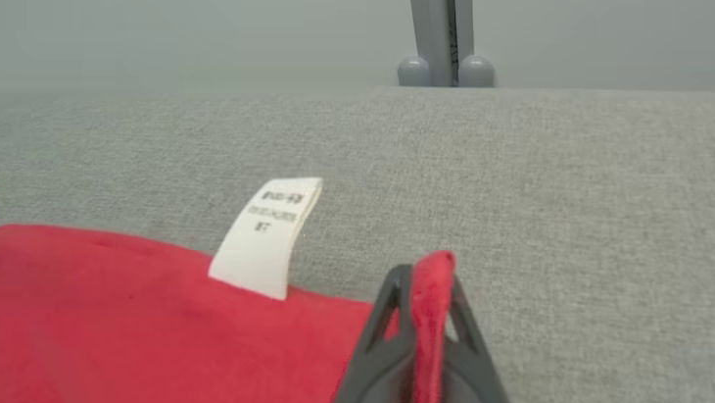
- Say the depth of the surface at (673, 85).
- 18.1 inches or so.
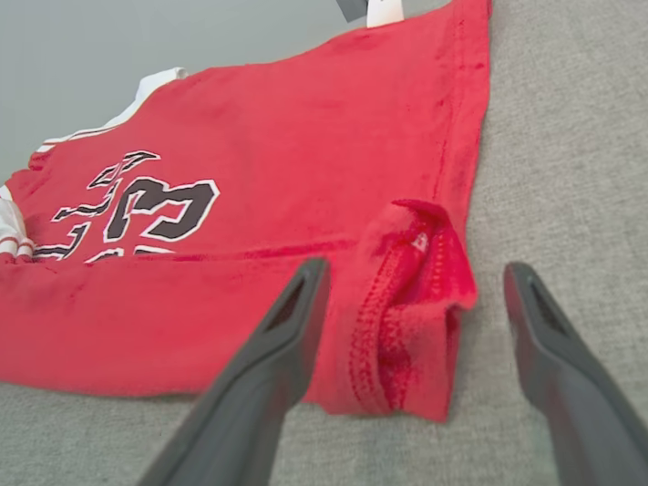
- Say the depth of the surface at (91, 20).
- 27.6 inches or so.
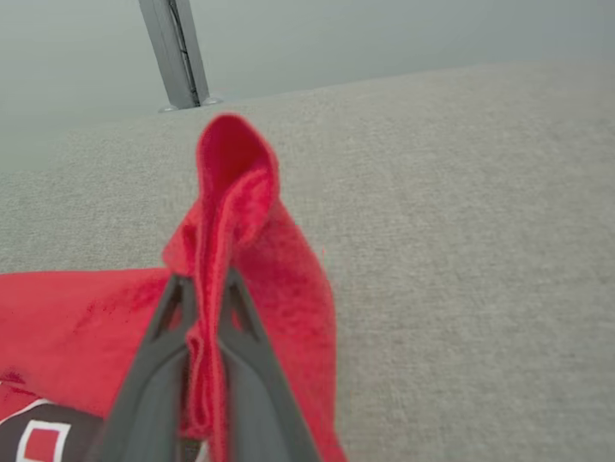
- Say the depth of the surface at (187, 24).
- 21.6 inches or so.
